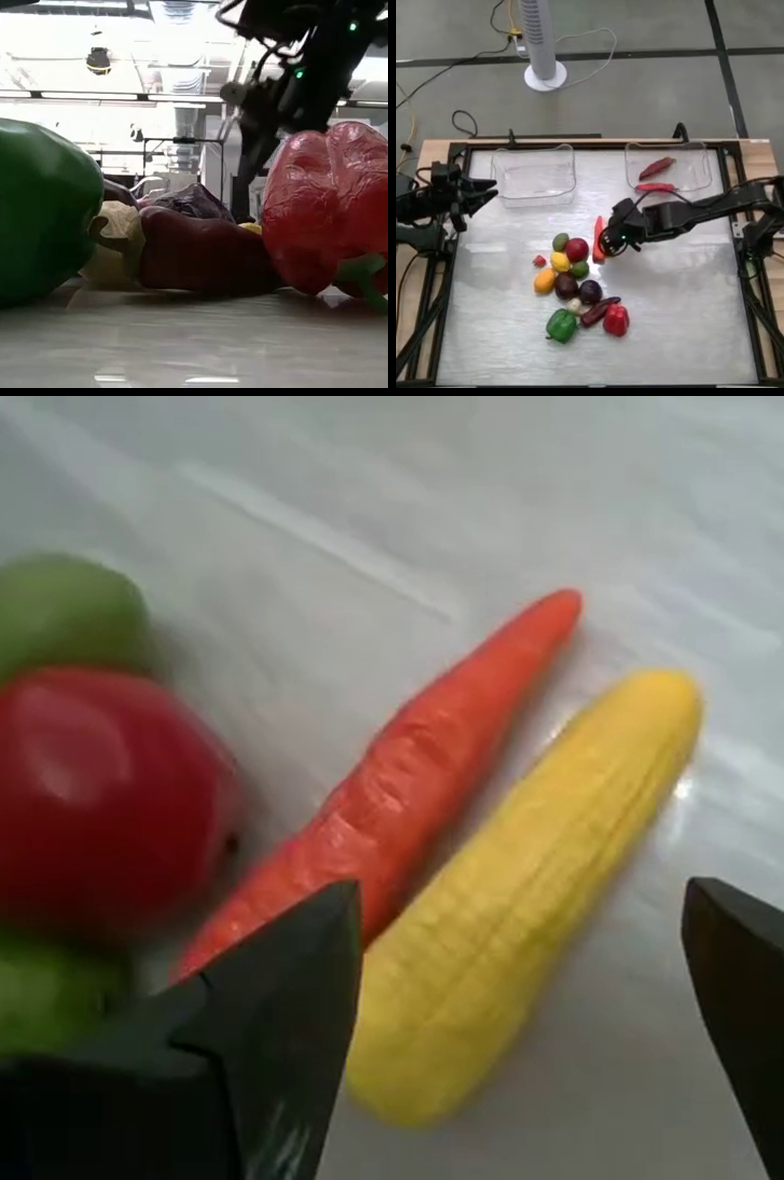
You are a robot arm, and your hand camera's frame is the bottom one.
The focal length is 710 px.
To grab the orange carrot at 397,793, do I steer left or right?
left
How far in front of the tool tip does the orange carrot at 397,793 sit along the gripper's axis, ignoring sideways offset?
60mm
